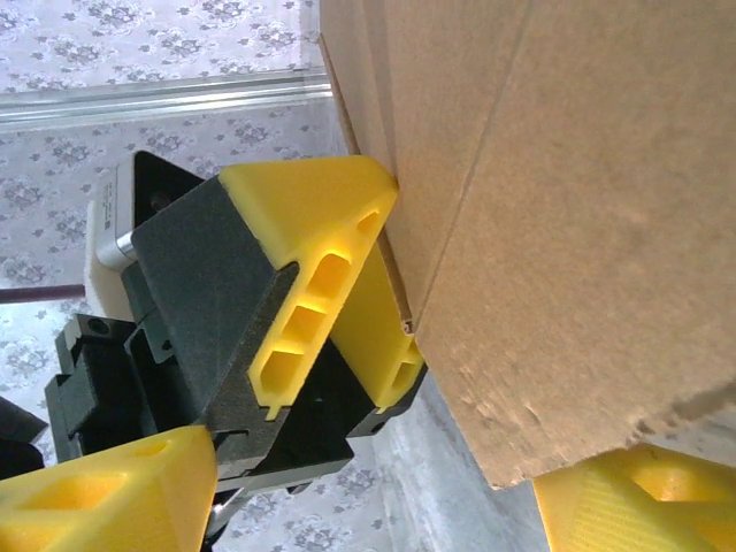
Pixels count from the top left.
Which one's further back, the spot at (289,376) or the spot at (109,223)?
The spot at (109,223).
How far off is the spot at (381,135) from whoever took this picture?
Approximately 12 cm.
Measure the straight-line distance from the spot at (381,135) to the spot at (252,143).
Approximately 63 cm.
Is the spot at (570,443) or is the spot at (151,313) the farther one from the camera?
The spot at (151,313).
